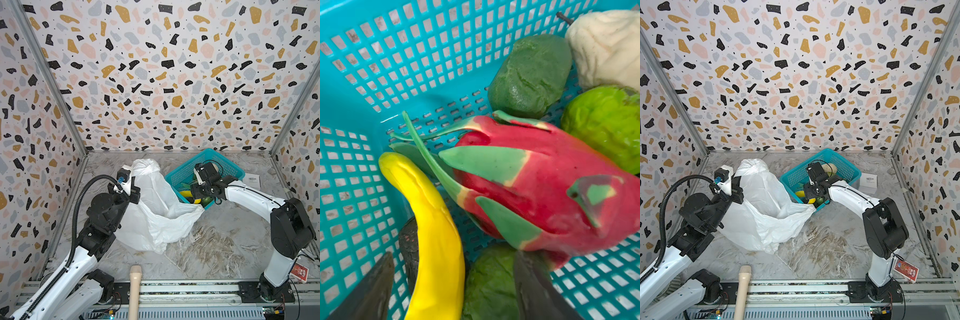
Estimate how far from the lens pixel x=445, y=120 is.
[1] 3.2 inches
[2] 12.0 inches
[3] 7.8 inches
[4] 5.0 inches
3

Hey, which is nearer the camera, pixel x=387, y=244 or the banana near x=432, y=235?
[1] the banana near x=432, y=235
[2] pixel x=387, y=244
1

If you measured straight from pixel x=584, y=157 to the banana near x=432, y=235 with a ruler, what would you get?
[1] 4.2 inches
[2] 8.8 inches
1

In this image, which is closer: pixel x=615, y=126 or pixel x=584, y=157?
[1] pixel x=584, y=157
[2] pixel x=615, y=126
1

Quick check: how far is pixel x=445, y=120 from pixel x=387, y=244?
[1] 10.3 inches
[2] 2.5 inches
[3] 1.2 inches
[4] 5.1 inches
4

